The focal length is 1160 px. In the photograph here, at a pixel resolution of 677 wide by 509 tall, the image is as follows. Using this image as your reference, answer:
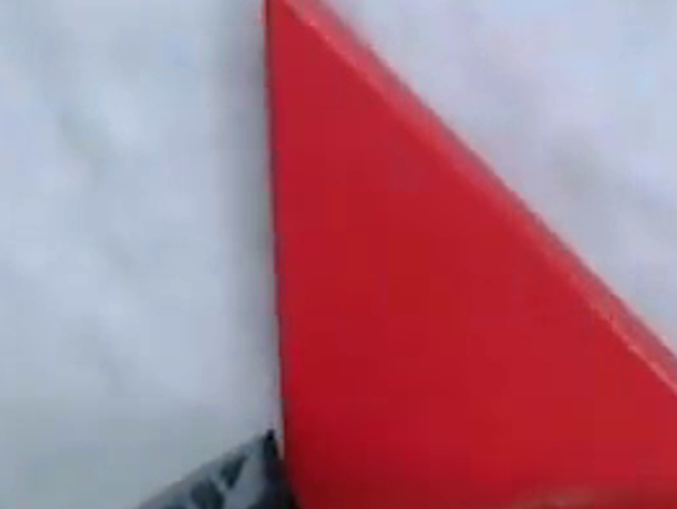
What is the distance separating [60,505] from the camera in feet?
0.453

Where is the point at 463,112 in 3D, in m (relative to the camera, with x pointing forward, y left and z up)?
(0.120, -0.013, 0.015)

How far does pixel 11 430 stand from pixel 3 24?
0.047m

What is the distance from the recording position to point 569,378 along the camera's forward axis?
115mm

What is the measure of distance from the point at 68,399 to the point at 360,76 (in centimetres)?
5.3

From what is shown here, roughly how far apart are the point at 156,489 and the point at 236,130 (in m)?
0.043

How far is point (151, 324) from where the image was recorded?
131mm

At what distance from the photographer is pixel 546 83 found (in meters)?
0.118

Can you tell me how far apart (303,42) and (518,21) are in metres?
0.022

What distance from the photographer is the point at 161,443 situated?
0.134 m

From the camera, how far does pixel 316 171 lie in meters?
0.114

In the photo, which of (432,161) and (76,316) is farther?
(76,316)

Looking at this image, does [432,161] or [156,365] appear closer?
[432,161]

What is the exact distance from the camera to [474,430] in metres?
0.118

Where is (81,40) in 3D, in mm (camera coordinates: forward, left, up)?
(124, 27, 23)

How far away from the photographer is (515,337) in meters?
0.115

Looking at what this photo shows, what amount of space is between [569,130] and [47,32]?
0.056 m

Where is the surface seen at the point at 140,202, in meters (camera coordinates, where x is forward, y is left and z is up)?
(0.127, 0.022, 0.006)

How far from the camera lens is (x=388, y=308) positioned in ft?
0.382
